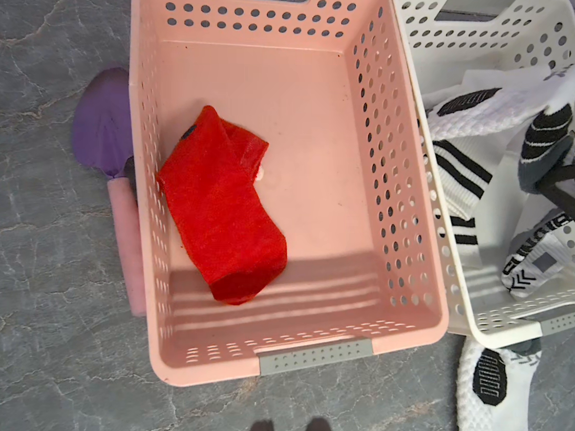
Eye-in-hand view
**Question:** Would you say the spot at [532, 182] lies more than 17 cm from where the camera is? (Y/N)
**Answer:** Y

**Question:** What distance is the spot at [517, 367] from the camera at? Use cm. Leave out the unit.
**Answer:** 34.5

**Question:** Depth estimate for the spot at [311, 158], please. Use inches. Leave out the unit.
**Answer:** 13.9

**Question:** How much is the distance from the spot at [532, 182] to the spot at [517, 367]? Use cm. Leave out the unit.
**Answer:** 17.8

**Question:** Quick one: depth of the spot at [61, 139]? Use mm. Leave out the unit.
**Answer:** 304

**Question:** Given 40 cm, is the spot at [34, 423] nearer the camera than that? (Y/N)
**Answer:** Y

